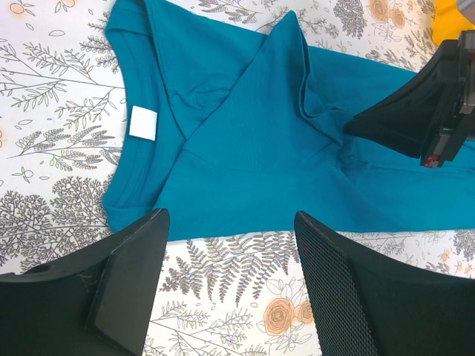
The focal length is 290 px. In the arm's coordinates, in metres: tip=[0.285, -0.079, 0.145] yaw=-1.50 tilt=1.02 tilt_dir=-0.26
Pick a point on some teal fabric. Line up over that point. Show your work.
Teal fabric: at (251, 150)
Spot straight below the gripper: (164, 208)
Offset right in the picture ≈ 0.086 m
Offset up in the picture ≈ 0.059 m
Picture right, in the arm's axes = (cos(yaw), sin(yaw)) = (cos(-1.50), sin(-1.50)) = (0.071, -0.997)
Picture up, in the arm's axes = (-sin(yaw), cos(yaw)) = (0.997, 0.071)
Move = offset right · picture right + offset up · picture up = 0.086 · (0.071, -0.997) + 0.059 · (0.997, 0.071) = (0.065, -0.082) m
Goal = tip + move = (0.285, -0.079) + (0.065, -0.082) = (0.350, -0.161) m
Length of the move = √(0.065² + (-0.082)²) = 0.105 m
Lined up before moving (within 0.02 m)? 0.105 ≥ 0.02, so no
